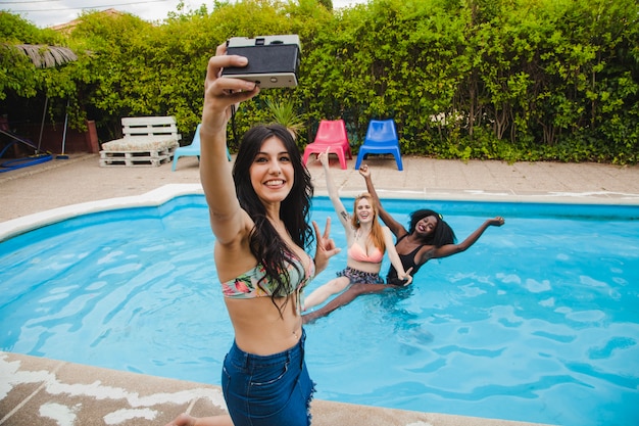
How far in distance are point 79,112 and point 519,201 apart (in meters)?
10.2

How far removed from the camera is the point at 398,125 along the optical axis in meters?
9.76

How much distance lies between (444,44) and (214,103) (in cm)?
845

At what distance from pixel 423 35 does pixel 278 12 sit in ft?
11.1

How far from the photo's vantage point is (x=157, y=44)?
33.8ft

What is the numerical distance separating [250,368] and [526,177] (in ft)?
23.5

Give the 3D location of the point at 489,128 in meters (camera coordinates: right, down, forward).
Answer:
(3.58, -1.78, 9.34)

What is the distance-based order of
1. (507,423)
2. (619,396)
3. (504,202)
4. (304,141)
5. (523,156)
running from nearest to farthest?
(507,423) < (619,396) < (504,202) < (523,156) < (304,141)

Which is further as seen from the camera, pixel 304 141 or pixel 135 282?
pixel 304 141

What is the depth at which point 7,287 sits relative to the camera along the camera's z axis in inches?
195

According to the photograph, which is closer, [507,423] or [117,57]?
[507,423]

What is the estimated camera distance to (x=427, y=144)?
962 centimetres

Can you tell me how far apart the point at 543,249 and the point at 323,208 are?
3232 millimetres

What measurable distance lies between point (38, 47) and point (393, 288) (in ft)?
29.1

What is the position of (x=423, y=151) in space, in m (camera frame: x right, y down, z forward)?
(2.26, -1.33, 9.66)

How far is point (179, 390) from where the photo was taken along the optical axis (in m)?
2.46

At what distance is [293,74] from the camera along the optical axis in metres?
1.13

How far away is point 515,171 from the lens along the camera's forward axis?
8.01 m

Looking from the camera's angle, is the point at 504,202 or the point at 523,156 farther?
the point at 523,156

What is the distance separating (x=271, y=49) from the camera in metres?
1.14

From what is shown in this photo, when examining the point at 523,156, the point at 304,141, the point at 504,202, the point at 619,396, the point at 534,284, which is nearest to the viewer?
the point at 619,396

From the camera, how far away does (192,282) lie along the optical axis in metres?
5.36

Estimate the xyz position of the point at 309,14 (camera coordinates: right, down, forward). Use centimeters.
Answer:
(-21, -422, 946)
